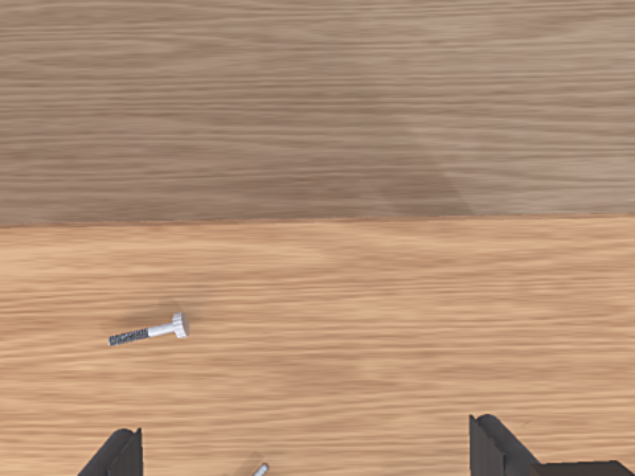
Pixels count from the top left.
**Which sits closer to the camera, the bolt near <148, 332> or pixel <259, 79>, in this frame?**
bolt near <148, 332>

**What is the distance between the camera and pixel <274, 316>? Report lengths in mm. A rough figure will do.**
270

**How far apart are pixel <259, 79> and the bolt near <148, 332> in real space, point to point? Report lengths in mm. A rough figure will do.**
727

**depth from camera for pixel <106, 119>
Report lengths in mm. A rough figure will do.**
928

